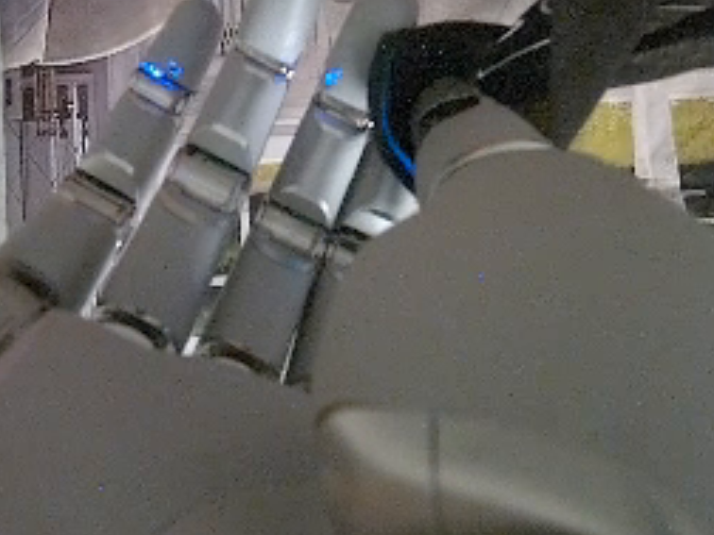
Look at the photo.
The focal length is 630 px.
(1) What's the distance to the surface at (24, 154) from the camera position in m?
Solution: approx. 0.689 meters
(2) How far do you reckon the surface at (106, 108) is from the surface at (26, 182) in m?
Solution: approx. 0.126 meters
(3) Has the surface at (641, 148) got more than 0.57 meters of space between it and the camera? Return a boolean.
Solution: true
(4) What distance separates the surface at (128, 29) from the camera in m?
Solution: approx. 0.692 meters
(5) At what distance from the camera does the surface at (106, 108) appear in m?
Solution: approx. 0.696 meters
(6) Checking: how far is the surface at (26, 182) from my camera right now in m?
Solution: approx. 0.691 meters
